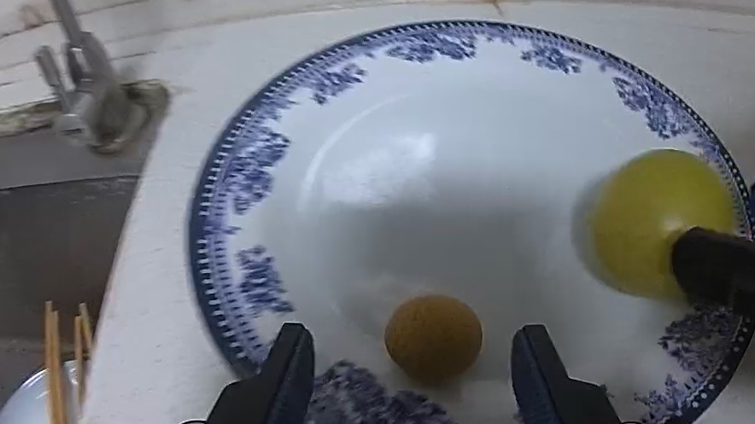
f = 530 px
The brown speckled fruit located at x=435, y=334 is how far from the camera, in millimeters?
147
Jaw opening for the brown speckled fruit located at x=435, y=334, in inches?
1.1
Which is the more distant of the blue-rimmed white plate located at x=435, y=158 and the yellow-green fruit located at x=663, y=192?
blue-rimmed white plate
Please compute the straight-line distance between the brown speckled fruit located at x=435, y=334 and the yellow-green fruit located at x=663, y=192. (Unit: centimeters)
8.0
